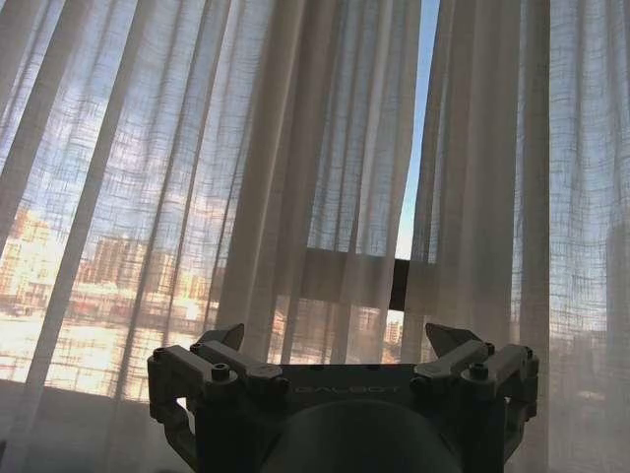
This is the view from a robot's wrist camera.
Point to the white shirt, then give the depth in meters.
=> White shirt not found.
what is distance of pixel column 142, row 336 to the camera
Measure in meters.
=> Roughly 4.97 meters.
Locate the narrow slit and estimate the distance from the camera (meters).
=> column 409, row 188, 5.32 meters
